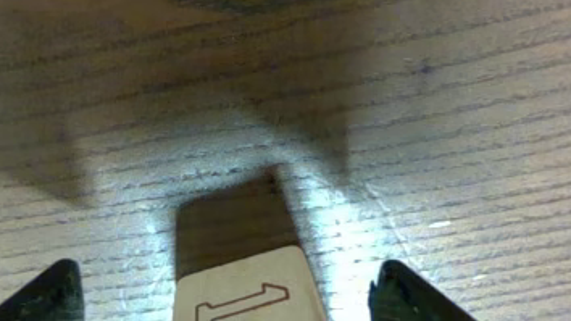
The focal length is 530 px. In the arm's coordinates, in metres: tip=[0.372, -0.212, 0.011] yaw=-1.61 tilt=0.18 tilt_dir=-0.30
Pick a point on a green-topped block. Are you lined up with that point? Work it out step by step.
Green-topped block: at (249, 308)
Where the gripper would land: (214, 235)
Error right in the picture ≈ 0.005 m
Error up in the picture ≈ -0.006 m
Picture right, in the arm's axes = (cos(yaw), sin(yaw)) = (cos(-1.61), sin(-1.61)) = (-0.039, -0.999)
Picture up, in the arm's axes = (-sin(yaw), cos(yaw)) = (0.999, -0.039)
Move = error right × picture right + error up × picture up = 0.005 × (-0.039, -0.999) + (-0.006) × (0.999, -0.039) = (-0.006, -0.005) m
New position = tip + move = (0.372, -0.212) + (-0.006, -0.005) = (0.366, -0.217) m
Distance to move = √((-0.006)² + (-0.005)²) = 0.008 m
Lined up (within 0.02 m)? 0.008 < 0.02, so yes
